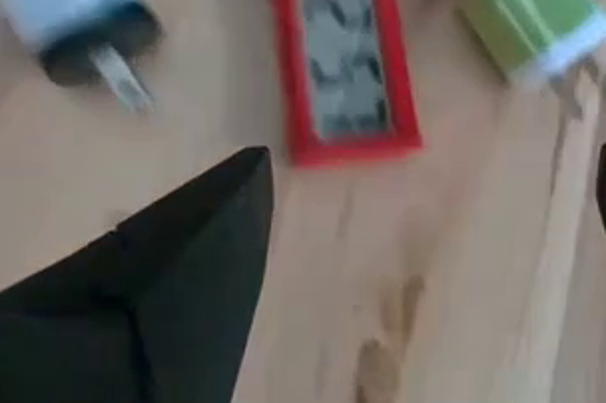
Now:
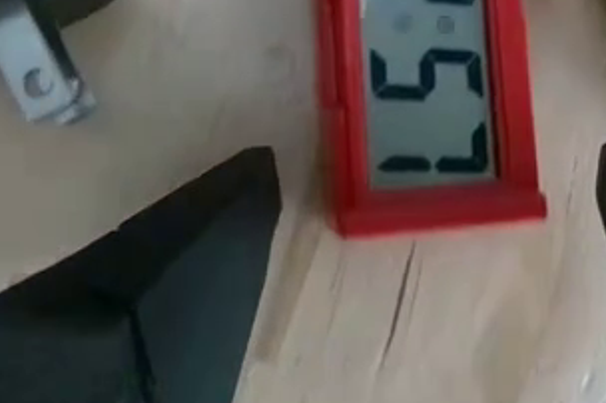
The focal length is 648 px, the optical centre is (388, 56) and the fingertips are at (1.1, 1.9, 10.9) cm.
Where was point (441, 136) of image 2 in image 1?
[357, 107]
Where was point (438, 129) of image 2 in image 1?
[355, 103]
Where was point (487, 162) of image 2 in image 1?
[386, 120]
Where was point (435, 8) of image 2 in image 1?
[348, 32]
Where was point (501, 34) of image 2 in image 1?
[388, 44]
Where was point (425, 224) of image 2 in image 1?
[351, 158]
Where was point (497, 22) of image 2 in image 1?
[385, 37]
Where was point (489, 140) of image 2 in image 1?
[387, 108]
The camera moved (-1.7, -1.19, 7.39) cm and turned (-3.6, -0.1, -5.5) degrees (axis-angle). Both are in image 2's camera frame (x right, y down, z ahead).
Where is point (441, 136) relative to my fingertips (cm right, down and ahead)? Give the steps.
Match in image 1: (357, 107)
Lens distortion: small
Without the rotation = (357, 107) rotated by (3.6, 0.1, 5.5) degrees = (355, 63)
Parallax in x = 355 - 441 = -86 px
Pixels from centre = 355 - 388 = -33 px
Depth = (focal length × move right - pixels from centre × move ahead) / parallax = (648 × (-1.7) - (-33) × 7.39) / (-86) = (-1101.6 - (-243.87)) / (-86) = -857.73 / (-86) = 10.0 cm
Right of the camera = (x - centre x) × depth / focal length = (441 - 388) × 10.0 / 648 = 0.8 cm
Down from the camera = (y - centre y) × depth / focal length = (136 - 56) × 10.0 / 648 = 1.2 cm
Offset = (right, down, depth) - fingertips = (0.8, 1.2, 10.0) - (1.1, 1.9, 10.9) = (-0.3, -0.7, -0.9) cm
Between the fingers? yes
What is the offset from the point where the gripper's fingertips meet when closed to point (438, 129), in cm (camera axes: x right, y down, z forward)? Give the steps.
Match in image 1: (355, 103)
Lens distortion: small
Without the rotation = (355, 103) rotated by (3.6, 0.1, 5.5) degrees = (354, 59)
Parallax in x = 354 - 438 = -84 px
Pixels from centre = 354 - 388 = -34 px
Depth = (focal length × move right - pixels from centre × move ahead) / parallax = (648 × (-1.7) - (-34) × 7.39) / (-84) = (-1101.6 - (-251.26)) / (-84) = -850.34 / (-84) = 10.1 cm
Right of the camera = (x - centre x) × depth / focal length = (438 - 388) × 10.1 / 648 = 0.8 cm
Down from the camera = (y - centre y) × depth / focal length = (129 - 56) × 10.1 / 648 = 1.1 cm
Offset = (right, down, depth) - fingertips = (0.8, 1.1, 10.1) - (1.1, 1.9, 10.9) = (-0.3, -0.8, -0.8) cm
Between the fingers? yes
